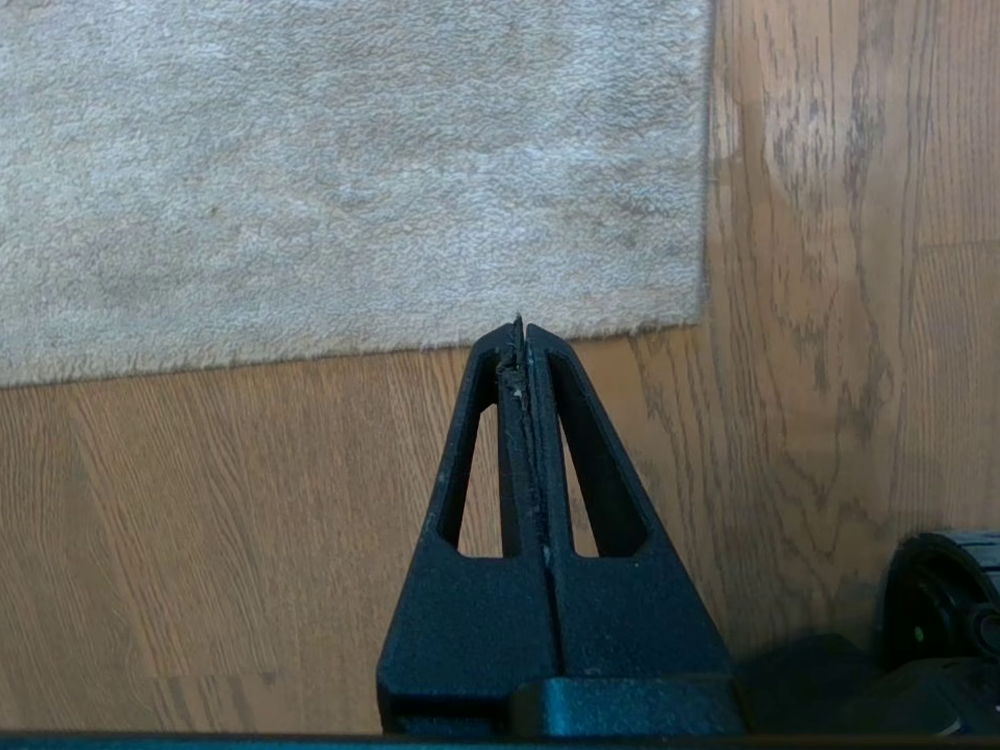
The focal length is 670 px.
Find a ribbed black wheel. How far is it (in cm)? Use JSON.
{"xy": [973, 579], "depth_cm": 45.7}
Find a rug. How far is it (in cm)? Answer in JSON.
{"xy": [130, 185], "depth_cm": 47.4}
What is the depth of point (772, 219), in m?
0.47
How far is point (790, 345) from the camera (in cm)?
49.7
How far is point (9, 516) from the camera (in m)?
0.58
